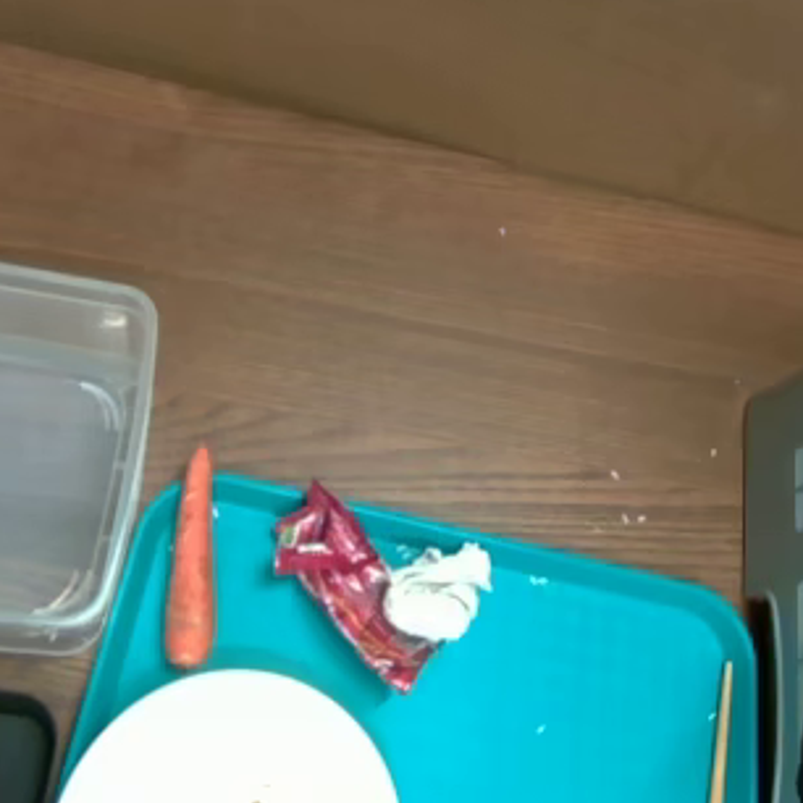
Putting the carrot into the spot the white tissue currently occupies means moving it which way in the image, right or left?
Right
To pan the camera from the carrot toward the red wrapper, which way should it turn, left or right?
Right
